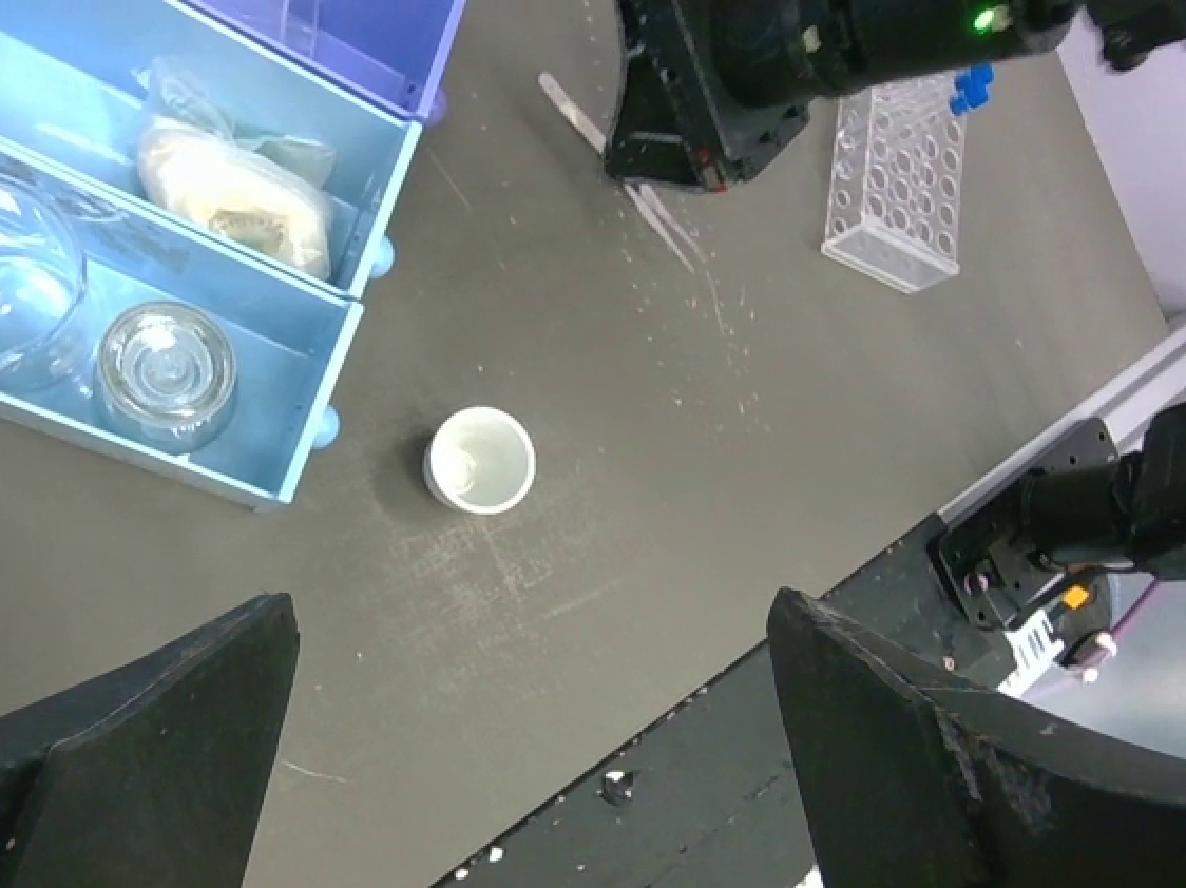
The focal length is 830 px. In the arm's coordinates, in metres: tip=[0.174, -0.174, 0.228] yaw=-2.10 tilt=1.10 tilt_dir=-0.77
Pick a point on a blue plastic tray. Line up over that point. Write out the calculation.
Blue plastic tray: at (290, 327)
Going straight down, the gripper lands at: (316, 636)
Offset right in the picture ≈ -0.021 m
Offset up in the picture ≈ 0.120 m
Picture right, in the arm's axes = (cos(yaw), sin(yaw)) = (cos(-2.10), sin(-2.10)) = (-0.505, -0.863)
Picture up, in the arm's axes = (-sin(yaw), cos(yaw)) = (0.863, -0.505)
Move = offset right * picture right + offset up * picture up = -0.021 * (-0.505, -0.863) + 0.120 * (0.863, -0.505) = (0.114, -0.042) m
Target = tip + move = (0.174, -0.174) + (0.114, -0.042) = (0.288, -0.216) m
Length of the move = sqrt(0.114^2 + (-0.042)^2) = 0.121 m
Already lined up (within 0.02 m)? 0.121 >= 0.02, so no
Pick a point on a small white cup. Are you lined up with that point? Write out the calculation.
Small white cup: at (482, 454)
Going straight down, the gripper lands at: (316, 636)
Offset right in the picture ≈ 0.066 m
Offset up in the picture ≈ 0.081 m
Picture right, in the arm's axes = (cos(yaw), sin(yaw)) = (cos(-2.10), sin(-2.10)) = (-0.505, -0.863)
Picture up, in the arm's axes = (-sin(yaw), cos(yaw)) = (0.863, -0.505)
Move = offset right * picture right + offset up * picture up = 0.066 * (-0.505, -0.863) + 0.081 * (0.863, -0.505) = (0.037, -0.098) m
Target = tip + move = (0.174, -0.174) + (0.037, -0.098) = (0.211, -0.272) m
Length of the move = sqrt(0.037^2 + (-0.098)^2) = 0.105 m
Lined up (within 0.02 m)? 0.105 >= 0.02, so no
